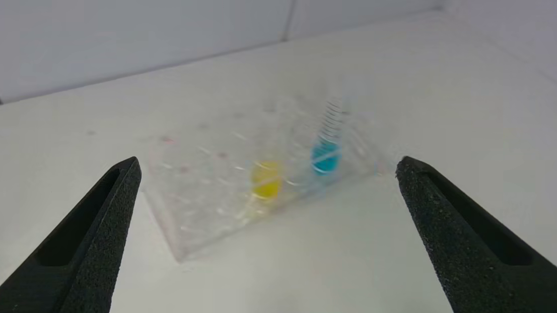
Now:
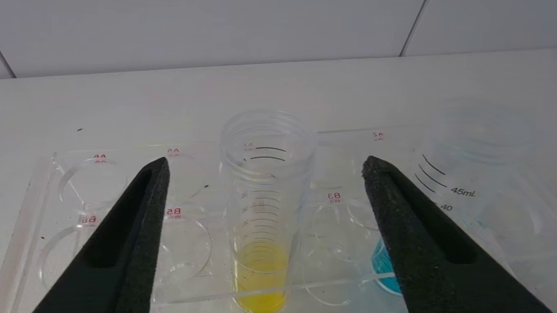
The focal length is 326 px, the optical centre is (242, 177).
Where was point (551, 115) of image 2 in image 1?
[372, 63]
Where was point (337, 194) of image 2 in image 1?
[277, 133]
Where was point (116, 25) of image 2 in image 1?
[89, 45]
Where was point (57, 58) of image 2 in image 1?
[39, 78]
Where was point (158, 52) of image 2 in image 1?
[121, 60]
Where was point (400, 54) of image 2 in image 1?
[283, 39]
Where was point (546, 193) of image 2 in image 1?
[377, 108]
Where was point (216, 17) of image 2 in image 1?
[162, 29]
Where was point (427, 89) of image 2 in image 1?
[305, 58]
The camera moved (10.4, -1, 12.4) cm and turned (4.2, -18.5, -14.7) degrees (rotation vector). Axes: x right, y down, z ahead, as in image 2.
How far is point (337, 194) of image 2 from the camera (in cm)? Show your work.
In image 1: (277, 133)
Lens distortion: small
Without the rotation = (277, 133) rotated by (-4.2, 18.5, 14.7) degrees = (398, 180)
Shift in x = 398 - 337 = 61 px
Pixels from centre = 398 - 242 = 156 px
Depth = (focal length × move right - pixels from centre × move ahead) / shift = (326 × 10.4 - 156 × 12.4) / 61 = (3390.4 - 1934.4) / 61 = 1456 / 61 = 23.9 cm
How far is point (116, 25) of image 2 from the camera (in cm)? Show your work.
In image 1: (89, 45)
Lens distortion: small
Without the rotation = (89, 45) rotated by (-4.2, 18.5, 14.7) degrees = (236, 62)
Shift in x = 236 - 116 = 120 px
Pixels from centre = 236 - 242 = -6 px
Depth = (focal length × move right - pixels from centre × move ahead) / shift = (326 × 10.4 - (-6) × 12.4) / 120 = (3390.4 - (-74.4)) / 120 = 3464.8 / 120 = 28.9 cm
